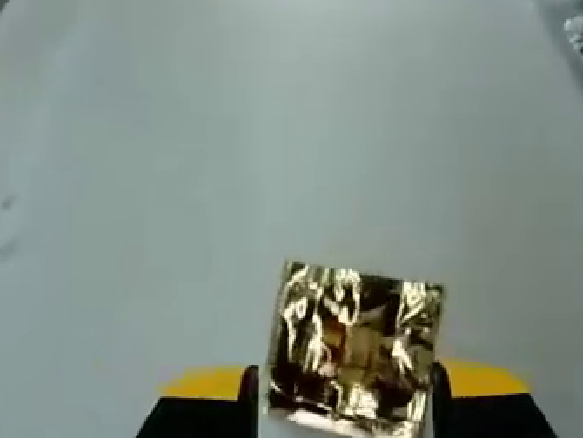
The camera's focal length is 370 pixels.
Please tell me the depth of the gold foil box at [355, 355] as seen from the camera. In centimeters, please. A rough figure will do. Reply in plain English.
The distance from the camera to the gold foil box at [355, 355] is 13 cm.

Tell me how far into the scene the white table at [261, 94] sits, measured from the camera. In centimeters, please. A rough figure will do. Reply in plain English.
The distance between the lens and the white table at [261, 94] is 18 cm.

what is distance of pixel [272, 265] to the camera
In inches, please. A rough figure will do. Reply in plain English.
Relative to the camera, pixel [272, 265] sits at a depth of 6 in.

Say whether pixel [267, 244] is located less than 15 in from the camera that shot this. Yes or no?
yes

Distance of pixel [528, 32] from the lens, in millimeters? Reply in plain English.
From where the picture was taken, pixel [528, 32] is about 142 mm away.

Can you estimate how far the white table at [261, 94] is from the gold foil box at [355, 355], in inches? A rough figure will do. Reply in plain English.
The vector from the gold foil box at [355, 355] to the white table at [261, 94] has a length of 5 in.

